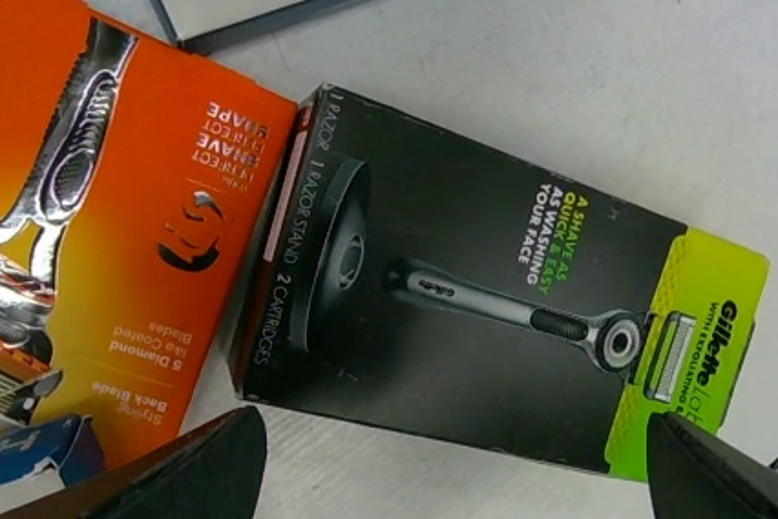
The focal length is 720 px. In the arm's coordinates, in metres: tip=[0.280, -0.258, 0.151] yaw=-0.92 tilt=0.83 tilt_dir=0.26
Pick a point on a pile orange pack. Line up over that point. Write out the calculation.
Pile orange pack: at (90, 167)
Where the gripper would land: (369, 361)
Error right in the image ≈ -0.077 m
Error up in the image ≈ 0.059 m
Image right, in the arm's axes = (cos(yaw), sin(yaw)) = (cos(-0.92), sin(-0.92)) = (0.606, -0.796)
Image up, in the arm's axes = (-sin(yaw), cos(yaw)) = (0.796, 0.606)
Move = error right × image right + error up × image up = -0.077 × (0.606, -0.796) + 0.059 × (0.796, 0.606) = (0.000, 0.097) m
New position = tip + move = (0.280, -0.258) + (0.000, 0.097) = (0.280, -0.161) m
Length of the move = √(0.000² + 0.097²) = 0.097 m
Already lined up (within 0.02 m)? 0.097 ≥ 0.02, so no
